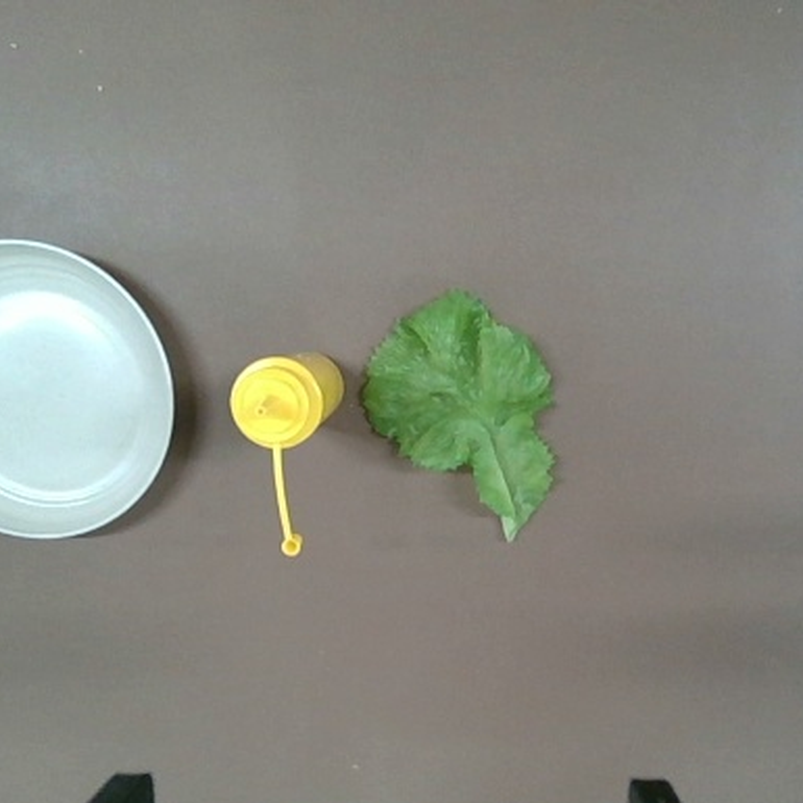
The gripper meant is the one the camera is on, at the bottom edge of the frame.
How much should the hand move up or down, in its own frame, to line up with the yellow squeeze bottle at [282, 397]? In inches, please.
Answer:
You'd move 3.3 in up.
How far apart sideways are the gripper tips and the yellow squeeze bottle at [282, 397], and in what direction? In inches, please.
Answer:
2.8 in to the left.
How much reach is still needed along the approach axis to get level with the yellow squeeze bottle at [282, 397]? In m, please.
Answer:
It's 0.256 m.
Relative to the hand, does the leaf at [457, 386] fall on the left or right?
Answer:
Confirmed: right.
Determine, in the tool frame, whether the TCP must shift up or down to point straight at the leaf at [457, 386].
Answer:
Shift up.
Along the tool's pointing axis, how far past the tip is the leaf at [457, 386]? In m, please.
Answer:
Roughly 0.392 m ahead of the tips.
